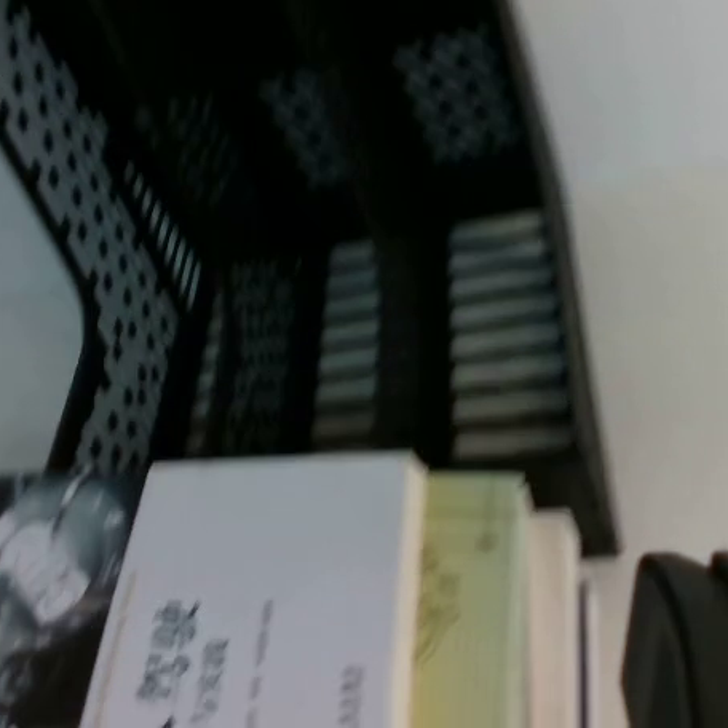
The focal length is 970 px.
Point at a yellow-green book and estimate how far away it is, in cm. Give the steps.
Location: (471, 620)
Opposite edges: (420, 600), (526, 602)
Size in the image = √((526 - 420)² + (602 - 600)²) = 106 px
True size ≈ 3.3 cm
Distance from the camera = focal length × true size / size in the image = 970 × 3.3 / 106 = 30.2 cm
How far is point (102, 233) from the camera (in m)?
0.505
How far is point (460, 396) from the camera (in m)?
0.508
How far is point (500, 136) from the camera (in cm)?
53.9
